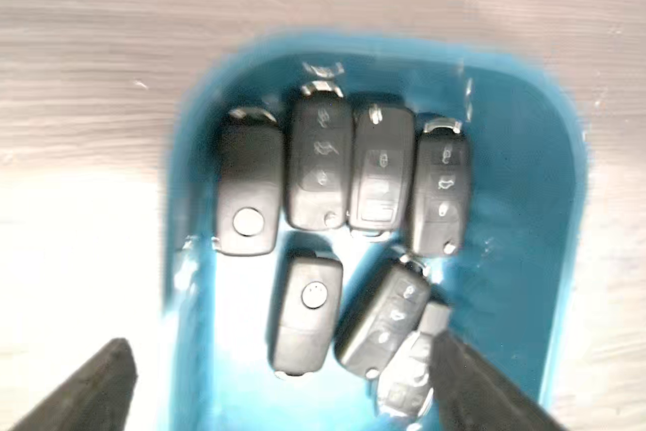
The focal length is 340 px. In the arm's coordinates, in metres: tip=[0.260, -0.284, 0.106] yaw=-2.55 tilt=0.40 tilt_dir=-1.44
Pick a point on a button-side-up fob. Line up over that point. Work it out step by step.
Button-side-up fob: pixel (321, 131)
Spot straight below the gripper: (250, 265)
Gap right in the image ≈ 0.034 m
Gap up in the image ≈ 0.060 m
Image right, in the arm's axes = (cos(yaw), sin(yaw)) = (cos(-2.55), sin(-2.55)) = (-0.830, -0.558)
Image up, in the arm's axes = (-sin(yaw), cos(yaw)) = (0.558, -0.830)
Move = gap right · image right + gap up · image up = 0.034 · (-0.830, -0.558) + 0.060 · (0.558, -0.830) = (0.005, -0.069) m
Goal = tip + move = (0.260, -0.284) + (0.005, -0.069) = (0.265, -0.353) m
Distance to move = √(0.005² + (-0.069)²) = 0.069 m
Already lined up (within 0.02 m)? 0.069 ≥ 0.02, so no
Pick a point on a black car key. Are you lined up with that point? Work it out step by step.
Black car key: pixel (305, 321)
Spot straight below the gripper: (250, 265)
Gap right in the image ≈ 0.028 m
Gap up in the image ≈ -0.031 m
Image right, in the arm's axes = (cos(yaw), sin(yaw)) = (cos(-2.55), sin(-2.55)) = (-0.830, -0.558)
Image up, in the arm's axes = (-sin(yaw), cos(yaw)) = (0.558, -0.830)
Move = gap right · image right + gap up · image up = 0.028 · (-0.830, -0.558) + (-0.031) · (0.558, -0.830) = (-0.041, 0.010) m
Goal = tip + move = (0.260, -0.284) + (-0.041, 0.010) = (0.219, -0.274) m
Distance to move = √((-0.041)² + 0.010²) = 0.042 m
Lined up (within 0.02 m)? 0.042 ≥ 0.02, so no
